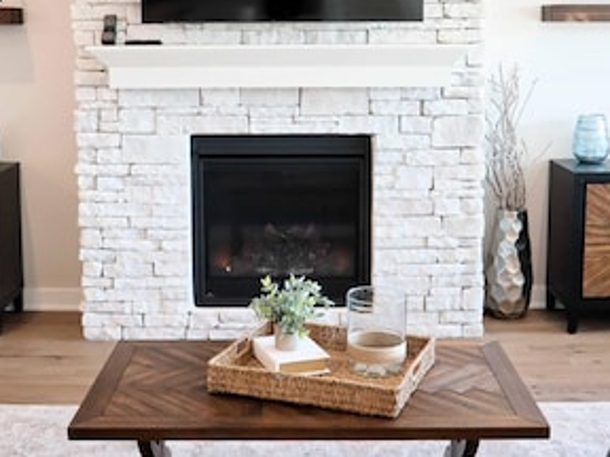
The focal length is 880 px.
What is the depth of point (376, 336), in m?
2.406
